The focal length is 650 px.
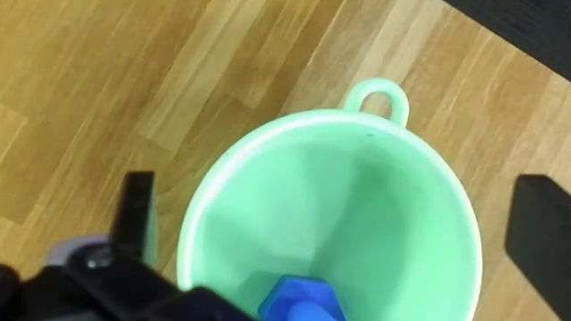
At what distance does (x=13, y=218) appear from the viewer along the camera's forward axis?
0.349 m

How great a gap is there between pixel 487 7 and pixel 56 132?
1047 millimetres

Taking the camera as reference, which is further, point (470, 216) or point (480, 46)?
point (480, 46)

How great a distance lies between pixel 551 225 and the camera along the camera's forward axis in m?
0.150

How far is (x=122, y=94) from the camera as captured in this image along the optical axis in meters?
0.360

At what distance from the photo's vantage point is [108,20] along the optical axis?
0.355m

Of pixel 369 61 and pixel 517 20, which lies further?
pixel 517 20

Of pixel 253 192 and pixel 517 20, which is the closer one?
pixel 253 192

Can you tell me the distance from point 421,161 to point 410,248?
0.066 meters

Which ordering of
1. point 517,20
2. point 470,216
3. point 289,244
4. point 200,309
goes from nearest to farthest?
1. point 200,309
2. point 470,216
3. point 289,244
4. point 517,20

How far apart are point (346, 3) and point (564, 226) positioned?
266mm

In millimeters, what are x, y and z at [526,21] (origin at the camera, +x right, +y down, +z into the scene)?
(444, -261, 1255)

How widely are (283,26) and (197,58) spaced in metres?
0.054

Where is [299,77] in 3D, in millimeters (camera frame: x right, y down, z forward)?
(8, -49, 384)

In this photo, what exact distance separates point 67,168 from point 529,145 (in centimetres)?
27.9

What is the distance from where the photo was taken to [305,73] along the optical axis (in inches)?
15.13

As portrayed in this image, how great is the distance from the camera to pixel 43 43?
34.7 centimetres

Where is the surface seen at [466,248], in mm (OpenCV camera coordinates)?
(94, 46, 358)

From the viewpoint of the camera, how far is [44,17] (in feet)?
1.138

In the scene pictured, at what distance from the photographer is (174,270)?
0.371m

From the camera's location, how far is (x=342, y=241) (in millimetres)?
396

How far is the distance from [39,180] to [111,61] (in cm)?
7.8

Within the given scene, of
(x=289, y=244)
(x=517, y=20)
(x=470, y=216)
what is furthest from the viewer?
(x=517, y=20)
